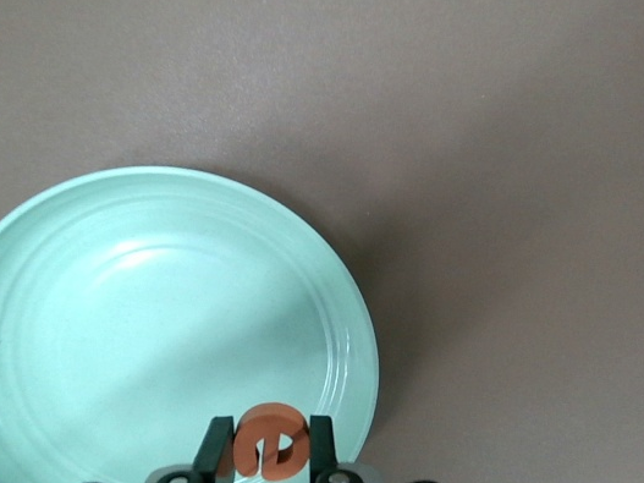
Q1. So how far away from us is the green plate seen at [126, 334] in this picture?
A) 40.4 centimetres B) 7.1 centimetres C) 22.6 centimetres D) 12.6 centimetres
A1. C)

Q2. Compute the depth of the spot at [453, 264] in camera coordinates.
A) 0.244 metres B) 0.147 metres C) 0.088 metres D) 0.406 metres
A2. A)

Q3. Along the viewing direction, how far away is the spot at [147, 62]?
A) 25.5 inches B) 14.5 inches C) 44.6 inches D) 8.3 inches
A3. D)

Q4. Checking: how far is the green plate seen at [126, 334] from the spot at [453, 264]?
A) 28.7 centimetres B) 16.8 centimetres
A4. B)

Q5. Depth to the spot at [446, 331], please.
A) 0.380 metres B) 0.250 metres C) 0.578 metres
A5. B)

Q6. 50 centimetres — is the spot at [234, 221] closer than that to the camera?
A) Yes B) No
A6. A)

